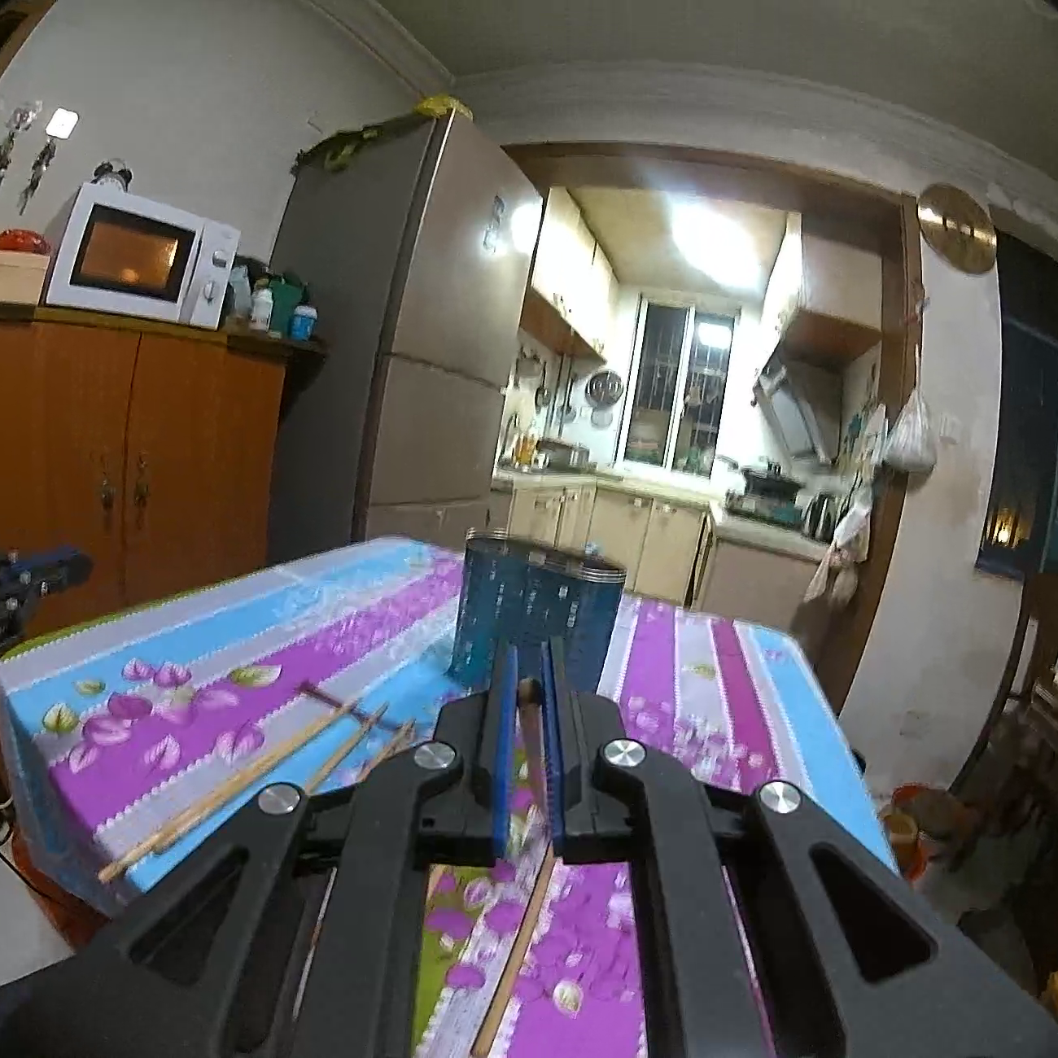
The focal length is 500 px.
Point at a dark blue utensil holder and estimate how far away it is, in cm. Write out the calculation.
Location: (535, 611)
Endpoints: (460, 608), (612, 630)
Span in the image = sqrt((612 - 460)^2 + (630 - 608)^2) = 154 px
Actual span ≈ 13.9 cm
Distance from the camera = focal length * actual span / span in the image = 500 * 13.9 / 154 = 45.1 cm
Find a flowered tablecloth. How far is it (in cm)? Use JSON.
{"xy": [365, 627], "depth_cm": 54.6}
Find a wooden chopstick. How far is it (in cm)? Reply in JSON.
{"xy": [519, 937], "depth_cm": 19.8}
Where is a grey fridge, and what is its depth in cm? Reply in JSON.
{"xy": [405, 343], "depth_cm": 105.3}
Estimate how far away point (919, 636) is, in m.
1.247
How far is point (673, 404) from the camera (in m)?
3.646
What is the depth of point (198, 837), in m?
0.204
